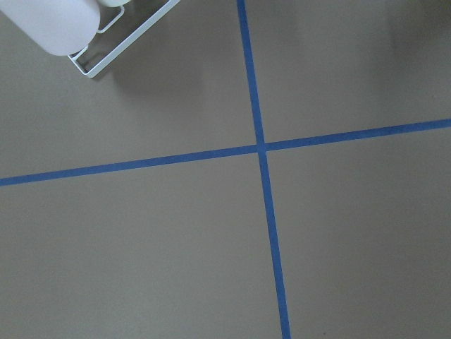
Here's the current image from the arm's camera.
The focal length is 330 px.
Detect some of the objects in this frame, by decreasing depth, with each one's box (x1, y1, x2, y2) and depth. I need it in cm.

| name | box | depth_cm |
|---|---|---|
| white metal rack | [68, 0, 180, 78] | 41.5 |
| white plastic cup | [0, 0, 100, 56] | 31.3 |

